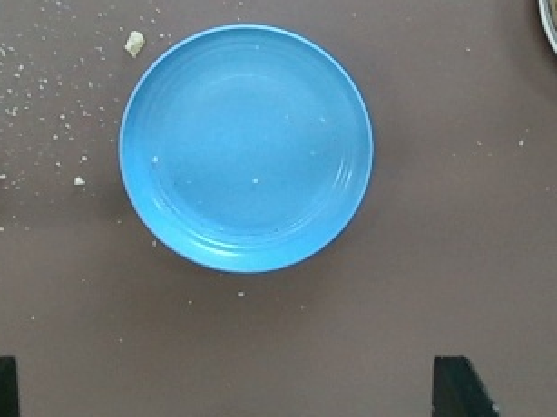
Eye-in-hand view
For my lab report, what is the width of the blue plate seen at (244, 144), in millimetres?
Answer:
198 millimetres
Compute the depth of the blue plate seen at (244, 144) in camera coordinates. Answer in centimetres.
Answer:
56.8 centimetres
